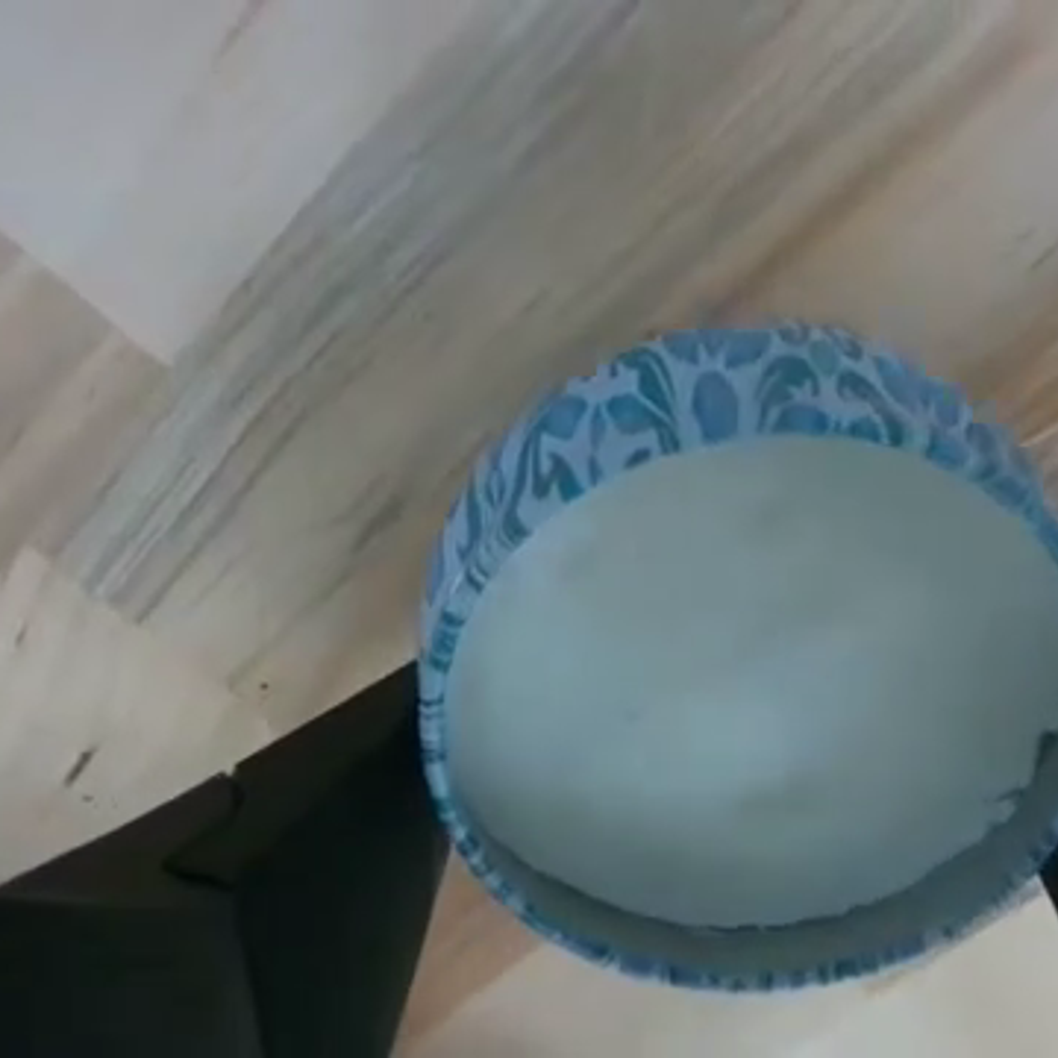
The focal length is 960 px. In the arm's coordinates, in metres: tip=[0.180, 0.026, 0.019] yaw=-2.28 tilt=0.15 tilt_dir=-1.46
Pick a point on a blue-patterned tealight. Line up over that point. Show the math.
Blue-patterned tealight: pixel (771, 645)
Spot straight below the gripper: (738, 704)
Offset right in the picture ≈ -0.002 m
Offset up in the picture ≈ 0.016 m
Picture right, in the arm's axes = (cos(yaw), sin(yaw)) = (cos(-2.28), sin(-2.28)) = (-0.651, -0.759)
Picture up, in the arm's axes = (-sin(yaw), cos(yaw)) = (0.759, -0.651)
Move = offset right · picture right + offset up · picture up = -0.002 · (-0.651, -0.759) + 0.016 · (0.759, -0.651) = (0.013, -0.009) m
Target = tip + move = (0.180, 0.026) + (0.013, -0.009) = (0.193, 0.017) m
Length of the move = √(0.013² + (-0.009)²) = 0.016 m
Lined up before moving (within 0.02 m)? 0.016 < 0.02, so yes
